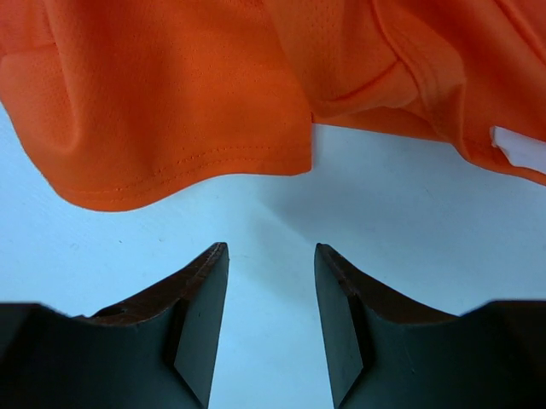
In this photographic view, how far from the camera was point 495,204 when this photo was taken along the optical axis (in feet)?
0.525

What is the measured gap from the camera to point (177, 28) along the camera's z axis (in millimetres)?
131

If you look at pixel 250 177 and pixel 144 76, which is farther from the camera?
pixel 250 177

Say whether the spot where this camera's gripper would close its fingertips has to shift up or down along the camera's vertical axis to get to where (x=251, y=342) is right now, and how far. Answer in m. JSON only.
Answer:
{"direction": "down", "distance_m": 0.081}

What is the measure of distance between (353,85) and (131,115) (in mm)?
88

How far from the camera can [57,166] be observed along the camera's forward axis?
13.6cm

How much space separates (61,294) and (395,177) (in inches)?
9.75

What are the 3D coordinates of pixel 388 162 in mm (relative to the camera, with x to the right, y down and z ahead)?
(56, -19, 157)

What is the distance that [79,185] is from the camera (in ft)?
0.465

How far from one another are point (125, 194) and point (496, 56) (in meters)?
0.152

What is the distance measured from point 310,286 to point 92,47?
0.164 meters

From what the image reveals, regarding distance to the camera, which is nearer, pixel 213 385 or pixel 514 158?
pixel 514 158

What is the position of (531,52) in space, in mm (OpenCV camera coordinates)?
(86, -50, 109)

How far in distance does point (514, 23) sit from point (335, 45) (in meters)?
0.066

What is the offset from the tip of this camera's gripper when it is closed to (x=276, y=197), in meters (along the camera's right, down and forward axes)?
(0.004, -0.024, 0.028)

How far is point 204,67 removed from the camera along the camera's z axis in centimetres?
13.9

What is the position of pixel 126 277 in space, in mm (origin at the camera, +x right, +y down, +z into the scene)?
(-98, 51, 228)

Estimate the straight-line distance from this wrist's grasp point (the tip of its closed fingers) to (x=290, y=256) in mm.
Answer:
50

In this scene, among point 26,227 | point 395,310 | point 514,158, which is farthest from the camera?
point 26,227

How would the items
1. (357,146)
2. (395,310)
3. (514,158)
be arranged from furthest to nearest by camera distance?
(357,146)
(514,158)
(395,310)

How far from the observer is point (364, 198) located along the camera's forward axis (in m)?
0.169

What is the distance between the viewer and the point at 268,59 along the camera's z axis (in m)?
0.133

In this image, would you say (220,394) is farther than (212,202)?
Yes

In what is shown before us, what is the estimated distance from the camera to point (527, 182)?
152 mm

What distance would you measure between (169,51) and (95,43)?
1.10 inches

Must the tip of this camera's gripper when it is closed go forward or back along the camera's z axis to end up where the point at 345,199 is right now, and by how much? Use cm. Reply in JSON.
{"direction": "forward", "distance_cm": 2.2}

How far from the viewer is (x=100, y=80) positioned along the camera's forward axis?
0.120 m
